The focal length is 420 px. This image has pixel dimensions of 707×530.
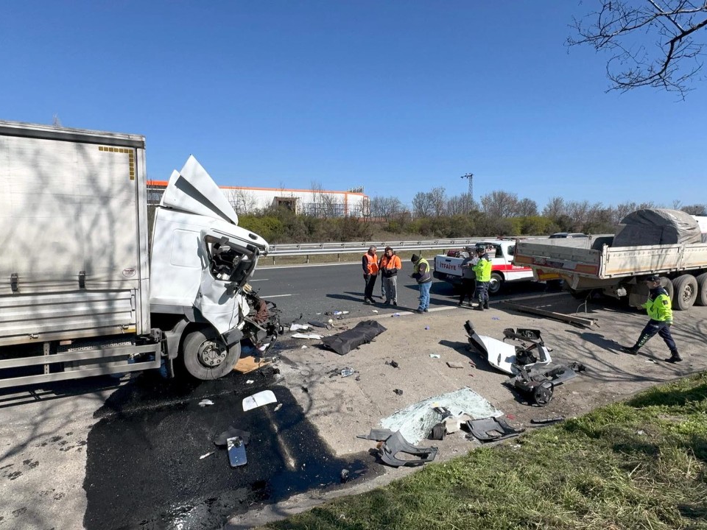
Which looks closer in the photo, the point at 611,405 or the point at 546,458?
the point at 546,458

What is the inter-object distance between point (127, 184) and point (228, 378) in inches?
116

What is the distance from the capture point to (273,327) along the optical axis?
6866 millimetres

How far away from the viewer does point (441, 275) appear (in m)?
13.7

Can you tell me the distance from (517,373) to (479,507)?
3.39 m

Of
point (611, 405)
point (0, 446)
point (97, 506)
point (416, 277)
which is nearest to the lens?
point (97, 506)

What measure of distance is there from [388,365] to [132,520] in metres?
3.98

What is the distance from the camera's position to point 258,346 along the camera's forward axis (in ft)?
22.1

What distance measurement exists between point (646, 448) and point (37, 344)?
6297 mm

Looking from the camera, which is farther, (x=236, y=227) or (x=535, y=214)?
(x=535, y=214)

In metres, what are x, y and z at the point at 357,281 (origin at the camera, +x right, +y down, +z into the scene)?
(0.13, 0.60, 15.28)

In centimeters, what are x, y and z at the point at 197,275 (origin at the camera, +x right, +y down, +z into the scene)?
(-205, 14, 553)

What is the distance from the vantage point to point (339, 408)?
17.2ft

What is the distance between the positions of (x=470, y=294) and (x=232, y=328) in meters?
8.48

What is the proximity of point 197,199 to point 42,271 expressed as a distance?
1.98 m

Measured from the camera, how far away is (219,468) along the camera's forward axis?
4.04m

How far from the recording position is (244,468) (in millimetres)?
4046

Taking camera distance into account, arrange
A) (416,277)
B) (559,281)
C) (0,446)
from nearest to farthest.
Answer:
1. (0,446)
2. (416,277)
3. (559,281)

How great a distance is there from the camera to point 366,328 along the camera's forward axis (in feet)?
26.4

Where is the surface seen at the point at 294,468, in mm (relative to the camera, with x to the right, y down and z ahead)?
(-565, 1955, 4058)

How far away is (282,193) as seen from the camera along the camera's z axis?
39.4 metres

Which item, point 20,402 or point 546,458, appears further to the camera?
point 20,402

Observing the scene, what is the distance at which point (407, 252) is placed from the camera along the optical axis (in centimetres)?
2598
